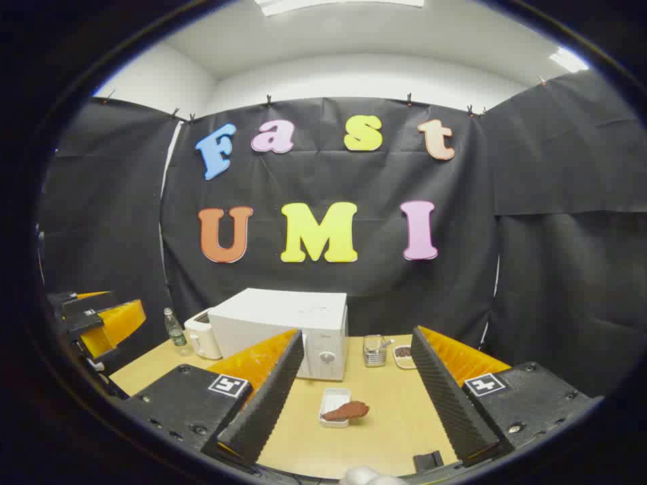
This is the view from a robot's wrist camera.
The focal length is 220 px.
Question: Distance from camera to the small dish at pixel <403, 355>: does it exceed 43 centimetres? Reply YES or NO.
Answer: YES

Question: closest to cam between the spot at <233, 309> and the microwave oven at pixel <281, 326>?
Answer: microwave oven at pixel <281, 326>

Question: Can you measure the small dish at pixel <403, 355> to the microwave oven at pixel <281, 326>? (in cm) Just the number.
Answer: 47.5

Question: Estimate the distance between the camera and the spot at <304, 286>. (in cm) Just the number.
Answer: 99.0

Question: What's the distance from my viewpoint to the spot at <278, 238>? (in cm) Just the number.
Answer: 101.2

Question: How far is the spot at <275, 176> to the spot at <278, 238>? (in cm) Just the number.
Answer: 34.4

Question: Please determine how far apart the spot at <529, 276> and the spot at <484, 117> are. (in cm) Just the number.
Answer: 98.2

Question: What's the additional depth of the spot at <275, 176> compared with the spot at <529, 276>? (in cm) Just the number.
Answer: 40.9

